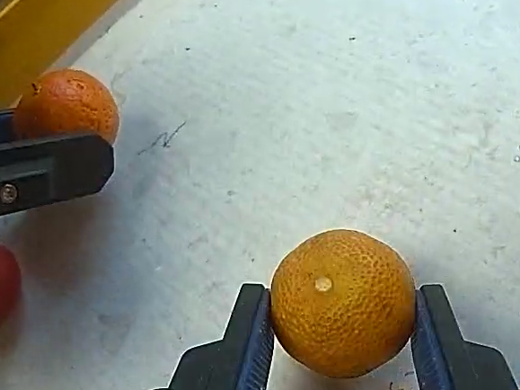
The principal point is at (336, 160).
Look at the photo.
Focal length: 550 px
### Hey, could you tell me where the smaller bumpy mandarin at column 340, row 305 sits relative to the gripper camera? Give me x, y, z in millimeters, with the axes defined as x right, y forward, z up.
(1, 103, -28)

